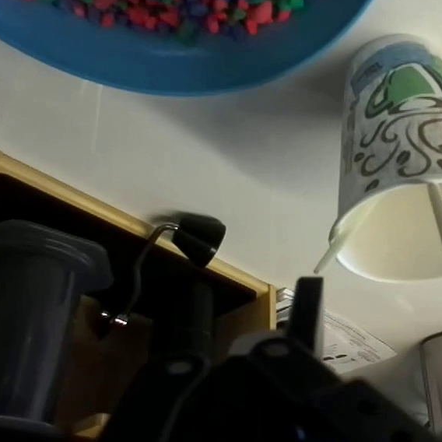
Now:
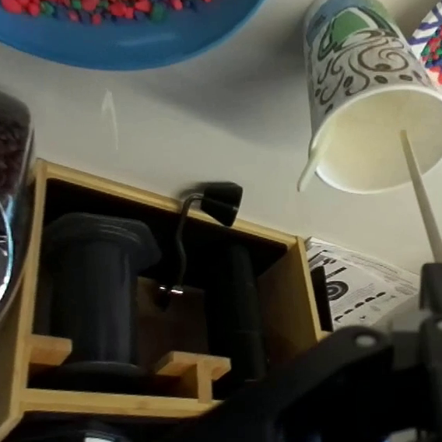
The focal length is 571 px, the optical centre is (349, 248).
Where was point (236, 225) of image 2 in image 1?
[208, 266]
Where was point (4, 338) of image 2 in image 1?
out of view
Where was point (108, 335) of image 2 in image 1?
[28, 378]
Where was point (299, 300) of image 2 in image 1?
hidden
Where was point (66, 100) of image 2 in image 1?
[43, 92]
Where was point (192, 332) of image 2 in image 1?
[128, 368]
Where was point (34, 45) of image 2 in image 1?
[18, 35]
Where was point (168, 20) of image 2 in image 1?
[197, 43]
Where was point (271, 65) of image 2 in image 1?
[296, 109]
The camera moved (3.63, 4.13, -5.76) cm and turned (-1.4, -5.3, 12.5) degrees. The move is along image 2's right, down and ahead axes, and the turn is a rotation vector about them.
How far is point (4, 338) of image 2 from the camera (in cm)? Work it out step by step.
Same point in image 1: out of view, so can't triangulate
Estimated depth ≈ 36.7 cm
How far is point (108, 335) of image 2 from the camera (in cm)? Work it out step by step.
Same point in image 1: (28, 378)
Lens distortion: small
With the camera's turn undone = (28, 378) rotated by (1.4, 5.3, -12.5) degrees = (127, 416)
Parallax in y = 416 − 335 = 81 px
Pixels from centre = 416 − 248 = 168 px
Depth = (focal length × move down − pixels from centre × move ahead) / parallax = (571 × 4.13 − 168 × (-5.76)) / 81 = (2358.23 − (-967.68)) / 81 = 3325.91 / 81 = 41.1 cm
